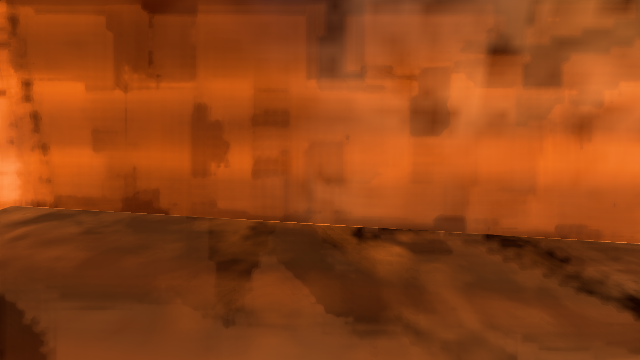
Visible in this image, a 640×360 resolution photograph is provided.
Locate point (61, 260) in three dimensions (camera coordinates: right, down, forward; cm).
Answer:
(-9.5, 3.0, 11.0)

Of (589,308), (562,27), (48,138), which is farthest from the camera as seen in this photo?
(48,138)

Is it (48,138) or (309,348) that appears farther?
(48,138)

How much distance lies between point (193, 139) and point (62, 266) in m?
0.089

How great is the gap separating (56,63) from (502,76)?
241 mm

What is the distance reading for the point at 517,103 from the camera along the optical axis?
155 mm

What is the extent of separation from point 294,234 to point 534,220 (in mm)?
139

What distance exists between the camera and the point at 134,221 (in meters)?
0.143

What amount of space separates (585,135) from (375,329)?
157 millimetres

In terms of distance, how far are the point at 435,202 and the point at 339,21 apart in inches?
4.37

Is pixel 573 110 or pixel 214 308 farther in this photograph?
pixel 573 110

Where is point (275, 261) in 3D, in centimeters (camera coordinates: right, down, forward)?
(-1.7, 3.1, 11.4)

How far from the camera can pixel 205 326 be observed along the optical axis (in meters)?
0.082

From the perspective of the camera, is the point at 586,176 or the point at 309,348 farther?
the point at 586,176

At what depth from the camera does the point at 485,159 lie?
0.164 metres

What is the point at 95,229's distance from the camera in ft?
0.441

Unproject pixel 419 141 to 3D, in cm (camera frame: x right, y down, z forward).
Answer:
(5.4, -2.1, 16.4)

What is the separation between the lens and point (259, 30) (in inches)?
6.09

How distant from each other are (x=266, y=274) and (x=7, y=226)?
0.412 feet

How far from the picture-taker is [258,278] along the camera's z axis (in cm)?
10.3

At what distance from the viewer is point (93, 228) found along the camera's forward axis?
0.443 feet

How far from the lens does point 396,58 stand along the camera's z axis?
6.03 inches

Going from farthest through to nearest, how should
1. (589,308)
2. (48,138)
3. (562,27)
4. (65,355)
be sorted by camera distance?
(48,138) > (562,27) > (589,308) > (65,355)
